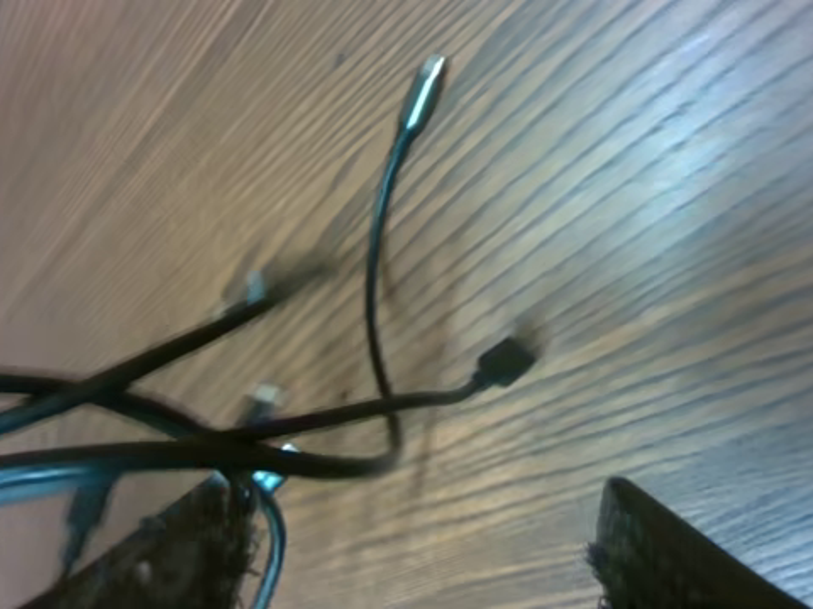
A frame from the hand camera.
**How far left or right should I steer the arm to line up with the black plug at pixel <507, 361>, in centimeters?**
right by 2.9 cm

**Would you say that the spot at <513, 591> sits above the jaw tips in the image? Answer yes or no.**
no

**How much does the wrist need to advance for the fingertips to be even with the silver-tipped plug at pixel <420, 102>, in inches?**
roughly 6.5 in

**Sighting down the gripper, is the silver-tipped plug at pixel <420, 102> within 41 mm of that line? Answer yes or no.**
no

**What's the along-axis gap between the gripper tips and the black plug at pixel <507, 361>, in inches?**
roughly 4.8 in

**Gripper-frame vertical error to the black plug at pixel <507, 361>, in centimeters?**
down by 4.3 cm

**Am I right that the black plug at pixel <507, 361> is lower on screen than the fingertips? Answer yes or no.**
no

